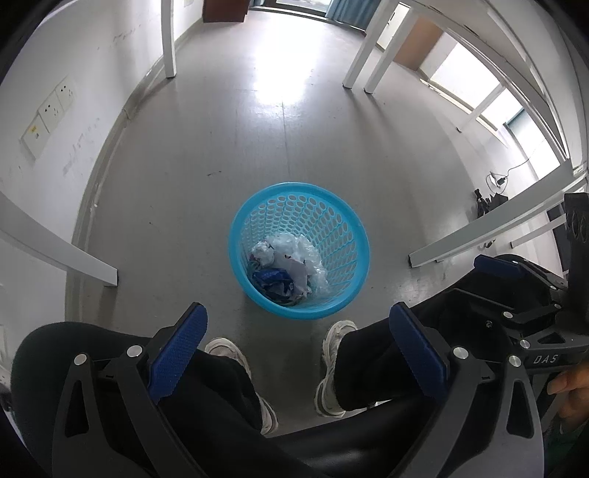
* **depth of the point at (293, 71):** 1.034 metres.
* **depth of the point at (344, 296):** 0.400 metres.
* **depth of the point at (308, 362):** 0.556 metres.
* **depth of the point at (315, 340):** 0.583 metres.
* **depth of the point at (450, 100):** 1.701 metres.
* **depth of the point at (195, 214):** 0.622 metres.
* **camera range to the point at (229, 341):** 0.508 metres.
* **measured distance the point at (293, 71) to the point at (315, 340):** 1.345 metres.
